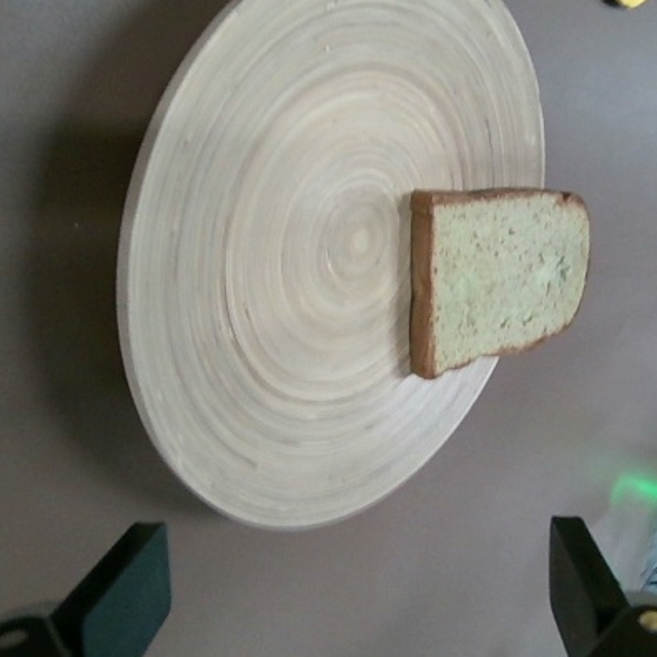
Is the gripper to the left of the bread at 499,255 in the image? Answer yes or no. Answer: Yes
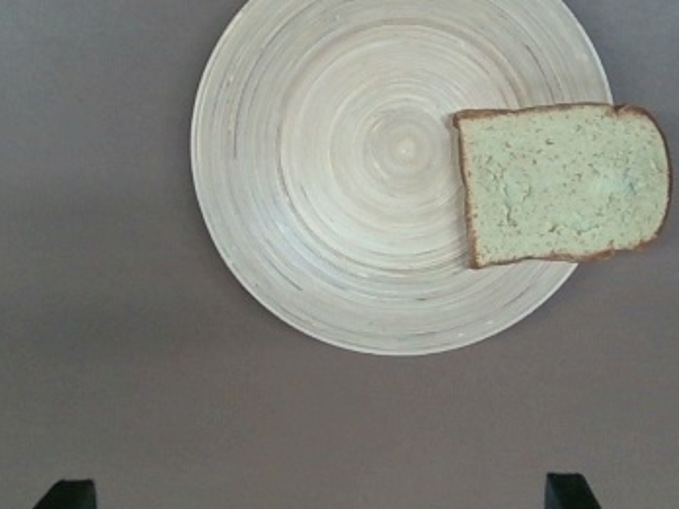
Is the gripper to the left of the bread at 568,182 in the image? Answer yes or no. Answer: Yes
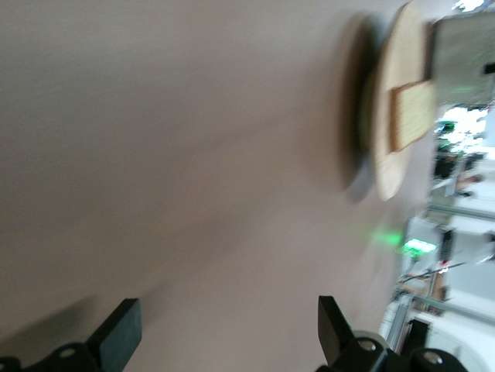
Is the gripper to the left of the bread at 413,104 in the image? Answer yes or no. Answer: Yes
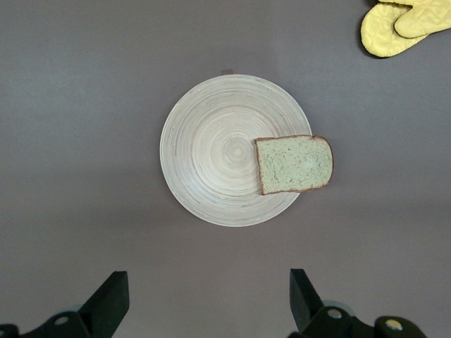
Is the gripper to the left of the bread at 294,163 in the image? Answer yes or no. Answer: Yes
